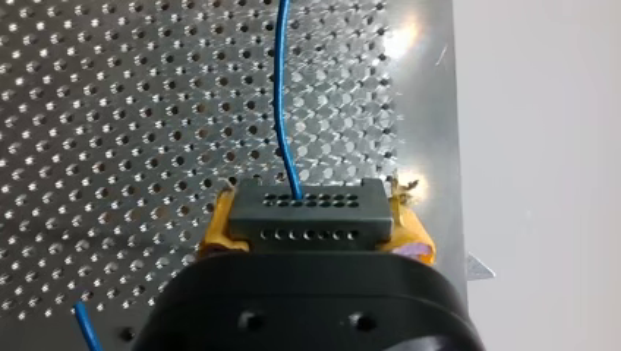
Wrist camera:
From the camera's point of view, which is nearer: the spot at pixel (582, 168) or the dark connector at (308, 215)? The dark connector at (308, 215), it seems.
How far away does the spot at pixel (25, 278) sit from the point where this was shot? The depth is 344 mm.
please estimate depth for the spot at pixel (577, 329) The depth is 419 mm.
How far back from the lens is the spot at pixel (415, 44)? It's about 361 mm away.
